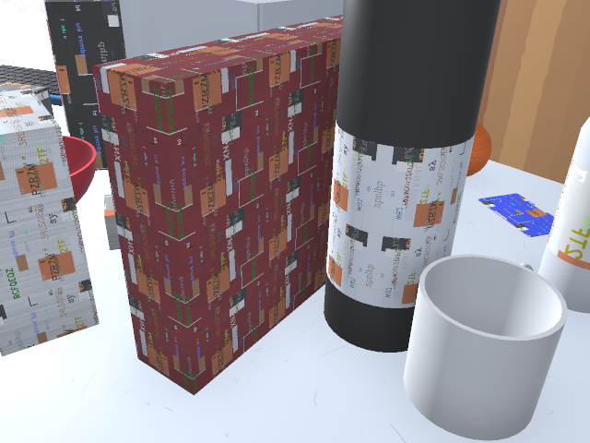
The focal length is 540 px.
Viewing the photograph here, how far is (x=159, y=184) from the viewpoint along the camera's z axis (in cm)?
27.7

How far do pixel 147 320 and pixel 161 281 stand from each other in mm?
43

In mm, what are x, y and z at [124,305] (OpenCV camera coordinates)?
(-134, 66, 421)

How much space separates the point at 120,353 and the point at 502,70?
0.895 metres

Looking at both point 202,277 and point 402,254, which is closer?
point 202,277

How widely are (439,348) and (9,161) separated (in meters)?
0.274

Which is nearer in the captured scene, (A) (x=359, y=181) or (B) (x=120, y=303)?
(A) (x=359, y=181)

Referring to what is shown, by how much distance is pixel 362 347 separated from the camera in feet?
1.264

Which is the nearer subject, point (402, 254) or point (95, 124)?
point (402, 254)

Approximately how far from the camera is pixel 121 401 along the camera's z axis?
1.108 feet

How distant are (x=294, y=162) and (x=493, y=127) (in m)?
0.815

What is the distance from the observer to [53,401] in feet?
1.104

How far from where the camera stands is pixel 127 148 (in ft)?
0.924

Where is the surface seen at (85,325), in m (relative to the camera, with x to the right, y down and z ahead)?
(-0.154, 0.076, 0.394)

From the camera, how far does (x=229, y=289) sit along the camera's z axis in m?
0.338

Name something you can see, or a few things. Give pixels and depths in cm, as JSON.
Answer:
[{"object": "card", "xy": [521, 213], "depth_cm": 57.2}, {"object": "mug", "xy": [477, 364], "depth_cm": 29.3}, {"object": "box", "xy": [220, 188], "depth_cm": 30.1}]

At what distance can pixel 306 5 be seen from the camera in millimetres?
564

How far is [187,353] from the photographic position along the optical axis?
32.7cm
